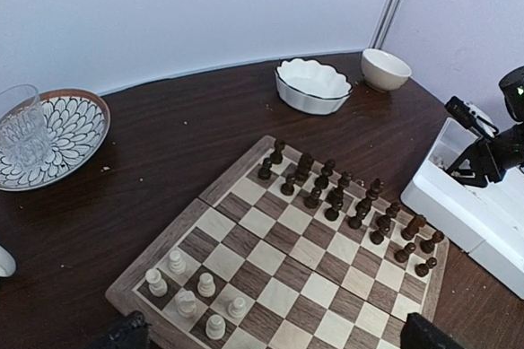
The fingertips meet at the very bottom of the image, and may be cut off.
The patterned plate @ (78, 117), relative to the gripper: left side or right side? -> Left!
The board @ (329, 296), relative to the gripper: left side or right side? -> Right!
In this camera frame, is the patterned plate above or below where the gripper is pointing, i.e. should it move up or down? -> The answer is up.
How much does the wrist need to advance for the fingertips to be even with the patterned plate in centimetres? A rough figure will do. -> The patterned plate is 32 centimetres ahead.
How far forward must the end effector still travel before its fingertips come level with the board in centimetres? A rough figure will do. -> The board: 14 centimetres.
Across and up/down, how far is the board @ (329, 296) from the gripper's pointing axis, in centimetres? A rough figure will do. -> It's 5 centimetres to the right and 13 centimetres down.
